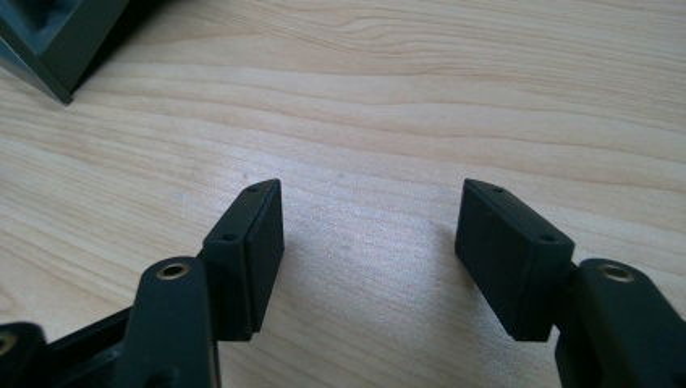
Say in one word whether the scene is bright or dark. Bright
Depth to the surface at (300, 83), please. (Unit: cm) Round it. Spell it out. fourteen centimetres
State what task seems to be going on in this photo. No clear task is visible, as the open gripper is holding nothing above the surface.
Which one is deeper in the image, the basket at (49, 41) or the surface at (546, 257)? the basket at (49, 41)
depth of the surface at (455, 181)
(Unit: cm) Round it. Spell it out. twelve centimetres
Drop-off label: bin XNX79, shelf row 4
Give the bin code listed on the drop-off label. XNX79
Work out how far the surface at (557, 143) is from the camera's viewpoint. (Unit: cm) Round it. Spell it out. thirteen centimetres
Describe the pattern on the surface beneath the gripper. It has a pale wood grain pattern with thin, wavy lines.
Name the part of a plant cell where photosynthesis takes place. The chloroplast
